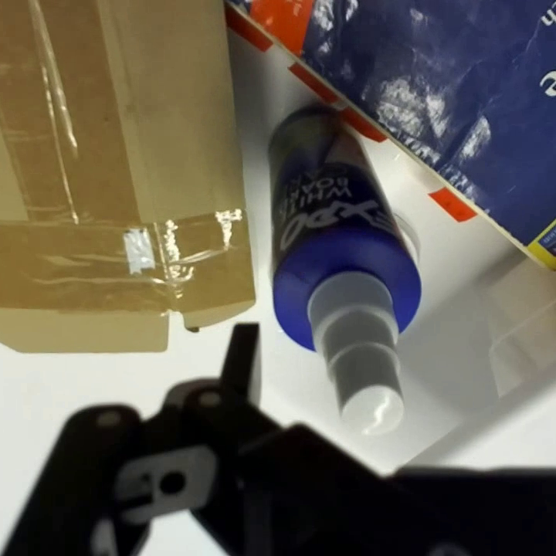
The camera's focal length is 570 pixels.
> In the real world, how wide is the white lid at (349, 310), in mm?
Around 20 mm
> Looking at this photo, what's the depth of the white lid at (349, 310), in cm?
Around 17.1 cm
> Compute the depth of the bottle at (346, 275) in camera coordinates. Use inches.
Around 7.1 in
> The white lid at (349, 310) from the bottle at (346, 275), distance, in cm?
Around 1.4 cm
